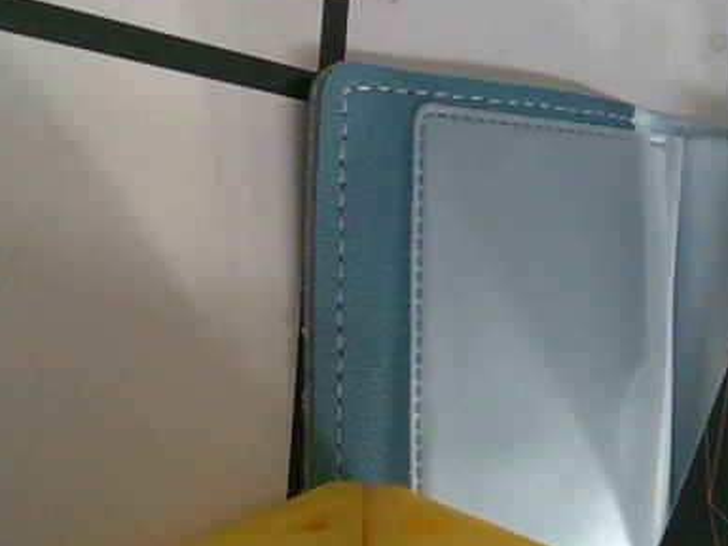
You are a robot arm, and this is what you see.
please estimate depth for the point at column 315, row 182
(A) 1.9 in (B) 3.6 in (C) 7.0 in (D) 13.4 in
(B)
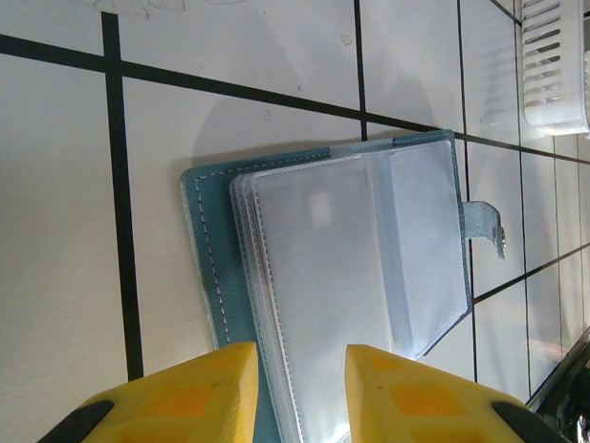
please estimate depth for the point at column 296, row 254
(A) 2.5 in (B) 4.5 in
(B)
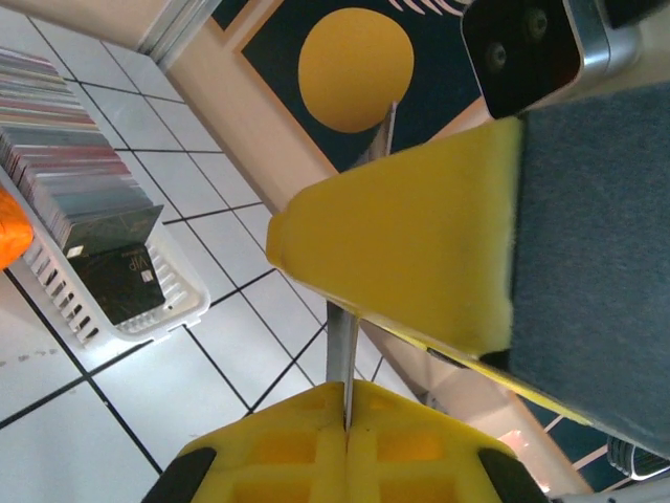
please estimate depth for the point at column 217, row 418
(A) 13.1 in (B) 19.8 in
(A)
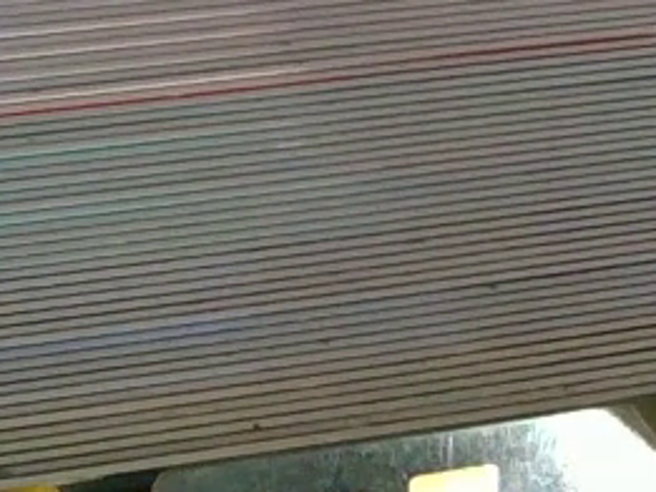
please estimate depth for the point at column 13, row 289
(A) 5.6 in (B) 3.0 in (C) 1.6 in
(B)
